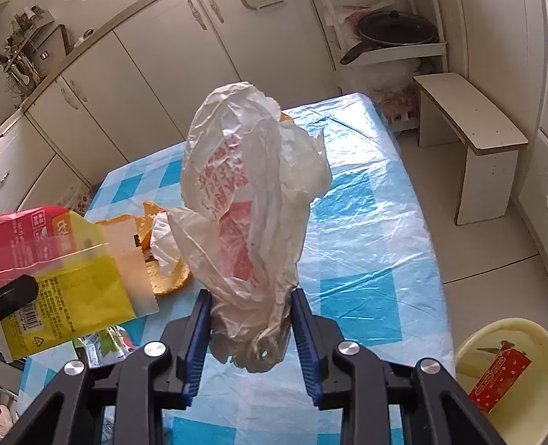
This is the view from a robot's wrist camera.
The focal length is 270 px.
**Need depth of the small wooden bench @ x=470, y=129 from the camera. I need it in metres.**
0.467 metres

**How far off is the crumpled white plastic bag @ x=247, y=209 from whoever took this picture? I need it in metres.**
0.105 metres

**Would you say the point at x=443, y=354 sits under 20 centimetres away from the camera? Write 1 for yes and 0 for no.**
1

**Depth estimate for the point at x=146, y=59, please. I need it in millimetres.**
875 millimetres

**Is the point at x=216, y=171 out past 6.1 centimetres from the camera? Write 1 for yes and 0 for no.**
1

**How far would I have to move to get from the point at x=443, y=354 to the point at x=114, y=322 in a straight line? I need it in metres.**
0.224 metres

